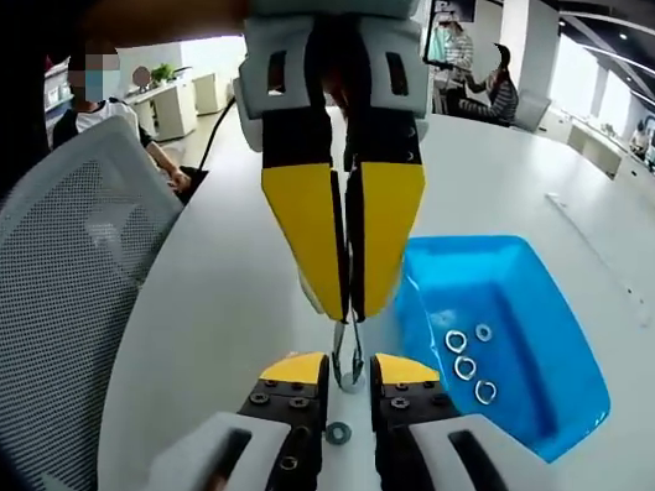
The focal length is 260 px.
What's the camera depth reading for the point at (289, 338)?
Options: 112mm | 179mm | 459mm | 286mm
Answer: 179mm
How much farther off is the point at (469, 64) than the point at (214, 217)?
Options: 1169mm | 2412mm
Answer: 1169mm
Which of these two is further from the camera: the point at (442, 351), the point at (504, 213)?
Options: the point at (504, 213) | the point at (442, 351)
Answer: the point at (504, 213)
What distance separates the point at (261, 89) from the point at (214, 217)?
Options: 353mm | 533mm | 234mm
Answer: 234mm
